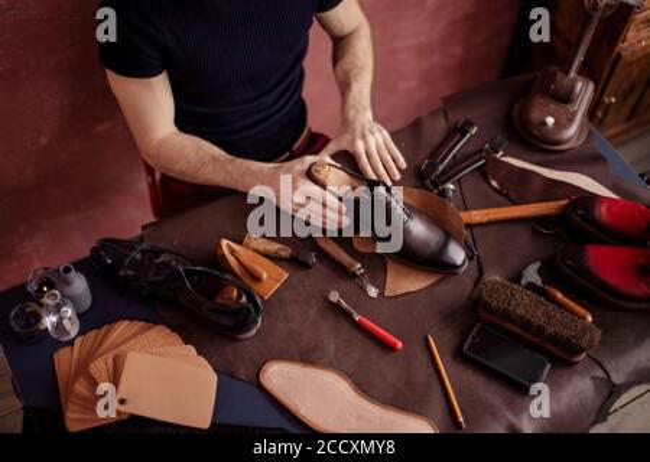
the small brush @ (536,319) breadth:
0.06 metres
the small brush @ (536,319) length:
0.19 metres
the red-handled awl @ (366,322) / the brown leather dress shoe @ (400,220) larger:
the brown leather dress shoe
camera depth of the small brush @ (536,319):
1.52 metres
